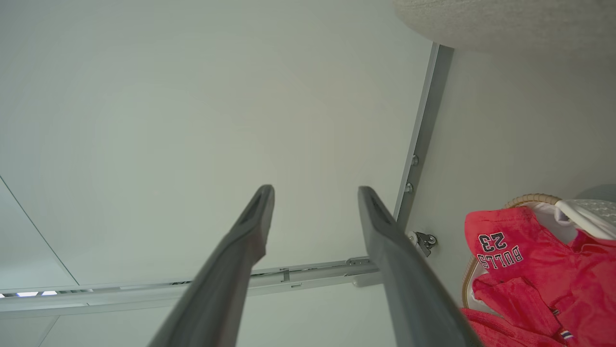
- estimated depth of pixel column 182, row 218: 74 cm
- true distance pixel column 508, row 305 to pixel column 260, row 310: 63 cm
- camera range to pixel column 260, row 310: 72 cm
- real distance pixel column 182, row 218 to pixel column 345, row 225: 54 cm
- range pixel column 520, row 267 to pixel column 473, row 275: 8 cm
